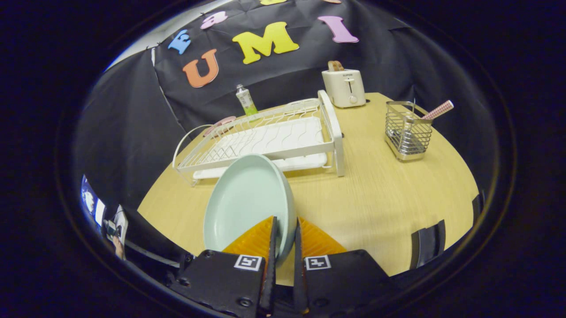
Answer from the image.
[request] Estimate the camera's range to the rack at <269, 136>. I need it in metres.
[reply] 0.428 metres
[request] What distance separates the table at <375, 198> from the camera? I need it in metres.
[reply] 0.183 metres
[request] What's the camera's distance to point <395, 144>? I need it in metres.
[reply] 0.227 metres
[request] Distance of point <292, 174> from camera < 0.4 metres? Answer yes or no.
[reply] Yes
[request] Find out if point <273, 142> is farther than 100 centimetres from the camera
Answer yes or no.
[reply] No
